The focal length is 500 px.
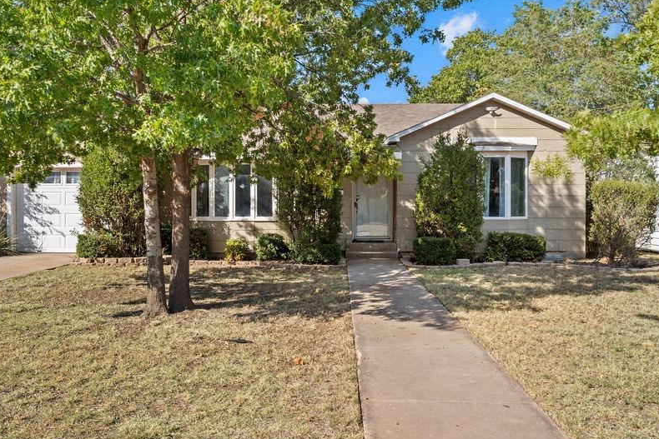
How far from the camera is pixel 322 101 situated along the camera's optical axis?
7784 millimetres

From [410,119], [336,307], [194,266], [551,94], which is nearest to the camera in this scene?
[336,307]

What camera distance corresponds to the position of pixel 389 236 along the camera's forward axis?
15017 millimetres

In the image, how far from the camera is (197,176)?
10.5m

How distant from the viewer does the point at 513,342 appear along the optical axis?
19.7 feet

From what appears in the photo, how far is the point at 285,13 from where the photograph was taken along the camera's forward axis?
211 inches

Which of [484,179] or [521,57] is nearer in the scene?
[484,179]

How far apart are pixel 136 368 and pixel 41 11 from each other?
3856 millimetres

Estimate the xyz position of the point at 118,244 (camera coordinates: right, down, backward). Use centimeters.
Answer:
(-537, 63, -1263)

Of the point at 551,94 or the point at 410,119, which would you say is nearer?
the point at 410,119

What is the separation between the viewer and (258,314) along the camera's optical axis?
7.50 m

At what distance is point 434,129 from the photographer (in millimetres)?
13457

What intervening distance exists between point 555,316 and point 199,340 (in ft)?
16.6

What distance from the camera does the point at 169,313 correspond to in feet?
24.9

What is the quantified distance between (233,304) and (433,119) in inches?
308

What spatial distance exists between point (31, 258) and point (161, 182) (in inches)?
160

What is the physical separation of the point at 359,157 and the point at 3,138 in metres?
4.42

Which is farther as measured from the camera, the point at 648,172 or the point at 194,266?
the point at 648,172

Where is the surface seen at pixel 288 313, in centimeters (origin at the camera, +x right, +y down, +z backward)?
(-62, 141, -754)

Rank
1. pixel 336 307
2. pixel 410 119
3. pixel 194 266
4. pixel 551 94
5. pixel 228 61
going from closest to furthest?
pixel 228 61
pixel 336 307
pixel 194 266
pixel 410 119
pixel 551 94

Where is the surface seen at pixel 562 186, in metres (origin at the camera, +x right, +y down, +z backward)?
(6.33, -0.91, -13.65)

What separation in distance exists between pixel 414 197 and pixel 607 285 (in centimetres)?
507

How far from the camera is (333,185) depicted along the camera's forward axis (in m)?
7.61
